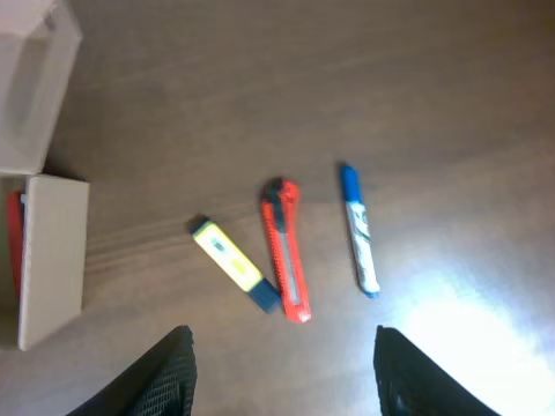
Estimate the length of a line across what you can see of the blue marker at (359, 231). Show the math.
Real span ≈ 14.1 cm
Edges: (348, 166), (371, 297)
Span in pixels = √((371 − 348)² + (297 − 166)²) = 133 px
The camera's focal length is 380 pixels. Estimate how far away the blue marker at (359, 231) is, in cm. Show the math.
Distance = focal length × real span ÷ span in pixels = 380 × 14.1 ÷ 133 = 40.3 cm
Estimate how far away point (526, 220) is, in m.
0.432
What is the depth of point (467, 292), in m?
0.425
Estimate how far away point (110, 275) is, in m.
0.384
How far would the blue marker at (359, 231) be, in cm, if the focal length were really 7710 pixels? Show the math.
Distance = focal length × real span ÷ span in pixels = 7710 × 14.1 ÷ 133 = 817.4 cm
